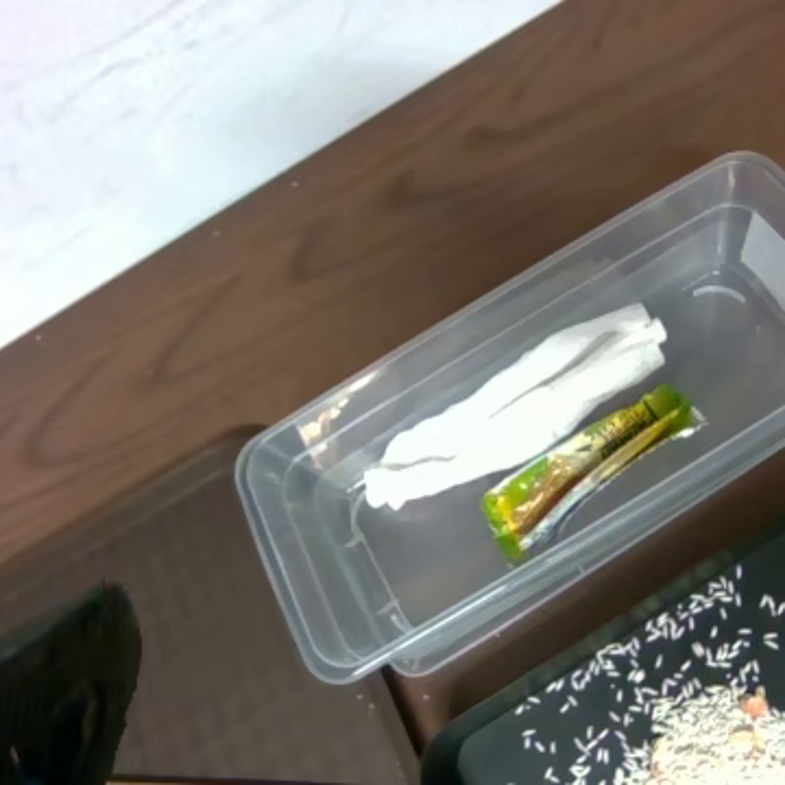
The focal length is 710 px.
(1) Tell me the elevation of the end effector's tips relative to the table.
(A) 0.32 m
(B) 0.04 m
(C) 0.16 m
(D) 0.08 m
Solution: A
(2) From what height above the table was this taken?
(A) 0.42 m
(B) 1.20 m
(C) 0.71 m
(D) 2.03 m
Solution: A
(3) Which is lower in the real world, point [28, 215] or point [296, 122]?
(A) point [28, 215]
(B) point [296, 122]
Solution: B
